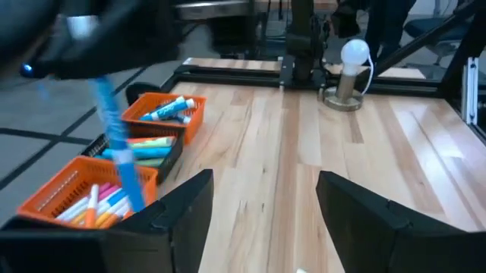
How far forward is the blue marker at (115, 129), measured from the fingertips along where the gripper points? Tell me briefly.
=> Roughly 2.7 centimetres.
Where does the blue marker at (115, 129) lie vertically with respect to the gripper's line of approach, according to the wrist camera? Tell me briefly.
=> Estimate: 1.6 centimetres up.
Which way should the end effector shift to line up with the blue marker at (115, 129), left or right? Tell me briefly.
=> Going by the photo, left.
